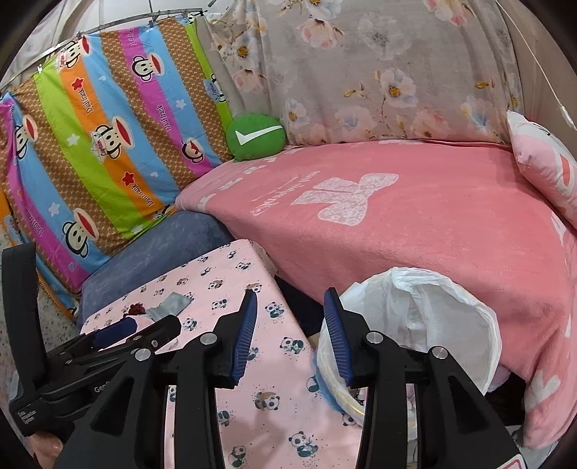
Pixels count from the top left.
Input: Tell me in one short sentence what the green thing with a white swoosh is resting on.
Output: It is resting on the pink-covered bed.
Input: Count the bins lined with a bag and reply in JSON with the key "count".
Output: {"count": 1}
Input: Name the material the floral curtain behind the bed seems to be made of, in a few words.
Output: Fabric
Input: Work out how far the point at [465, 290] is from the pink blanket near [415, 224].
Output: Roughly 6.4 inches in a straight line.
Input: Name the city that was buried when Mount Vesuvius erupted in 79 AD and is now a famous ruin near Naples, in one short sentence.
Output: The city was Pompeii.
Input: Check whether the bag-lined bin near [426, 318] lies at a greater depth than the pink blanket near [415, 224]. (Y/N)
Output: N
